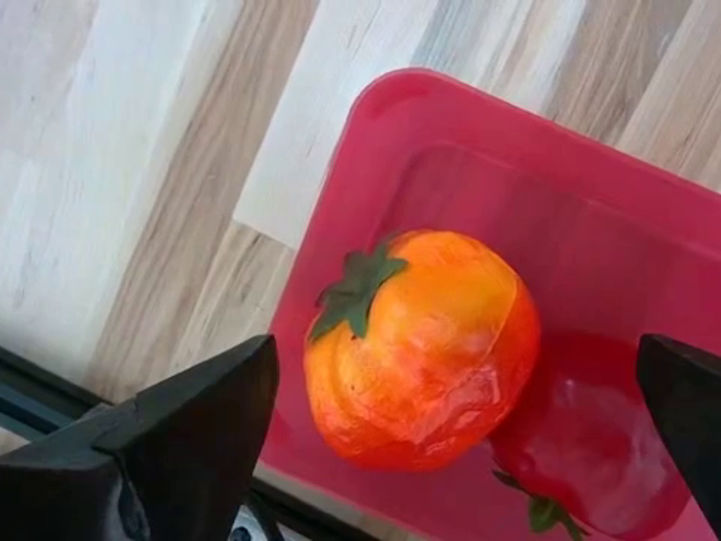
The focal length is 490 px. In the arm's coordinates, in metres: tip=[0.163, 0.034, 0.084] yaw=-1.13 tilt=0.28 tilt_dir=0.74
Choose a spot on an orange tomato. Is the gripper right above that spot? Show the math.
Orange tomato: pixel (424, 353)
Spot straight below the gripper: (458, 345)
Offset right in the picture ≈ -0.009 m
Offset up in the picture ≈ -0.002 m
Picture right, in the arm's axes = (cos(yaw), sin(yaw)) = (cos(-1.13), sin(-1.13)) = (0.427, -0.904)
Picture up, in the arm's axes = (-sin(yaw), cos(yaw)) = (0.904, 0.427)
Move = offset right * picture right + offset up * picture up = -0.009 * (0.427, -0.904) + (-0.002) * (0.904, 0.427) = (-0.006, 0.007) m
Target = tip + move = (0.163, 0.034) + (-0.006, 0.007) = (0.157, 0.041) m
Length of the move = sqrt((-0.006)^2 + 0.007^2) = 0.009 m
Lined up (within 0.02 m)? 0.009 < 0.02, so yes
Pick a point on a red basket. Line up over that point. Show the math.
Red basket: pixel (678, 272)
Spot straight below the gripper: (458, 345)
Offset right in the picture ≈ 0.089 m
Offset up in the picture ≈ 0.013 m
Picture right, in the arm's axes = (cos(yaw), sin(yaw)) = (cos(-1.13), sin(-1.13)) = (0.427, -0.904)
Picture up, in the arm's axes = (-sin(yaw), cos(yaw)) = (0.904, 0.427)
Move = offset right * picture right + offset up * picture up = 0.089 * (0.427, -0.904) + 0.013 * (0.904, 0.427) = (0.050, -0.075) m
Target = tip + move = (0.163, 0.034) + (0.050, -0.075) = (0.213, -0.041) m
Length of the move = sqrt(0.050^2 + (-0.075)^2) = 0.090 m
Lined up before the move (within 0.02 m)? 0.090 >= 0.02, so no
